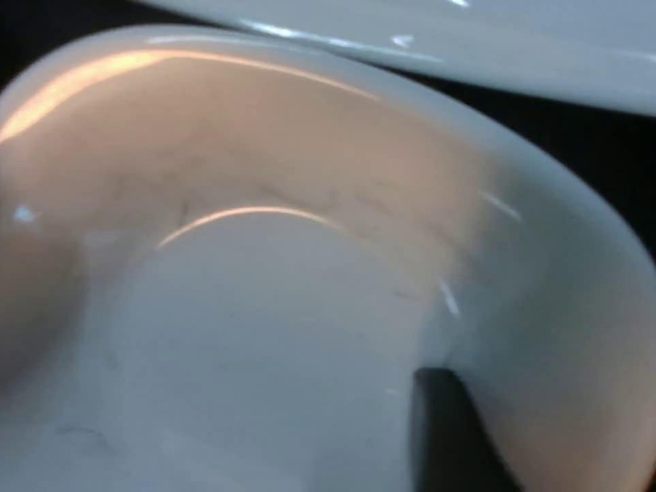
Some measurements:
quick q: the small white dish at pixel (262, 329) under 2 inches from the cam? No.
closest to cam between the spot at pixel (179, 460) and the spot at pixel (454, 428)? The spot at pixel (454, 428).
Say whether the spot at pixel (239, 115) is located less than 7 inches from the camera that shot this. Yes.
